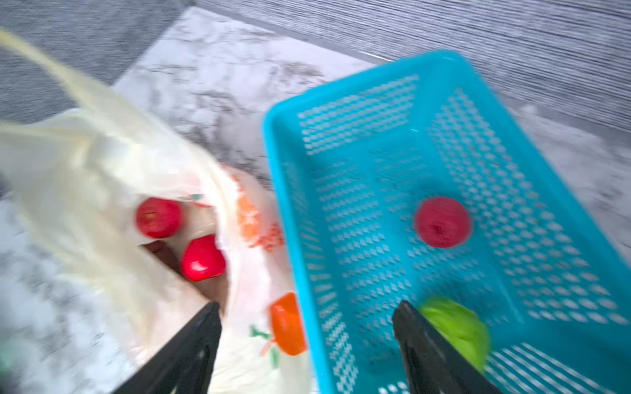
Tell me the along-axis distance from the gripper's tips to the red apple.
157 mm
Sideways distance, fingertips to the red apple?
right: 155 mm
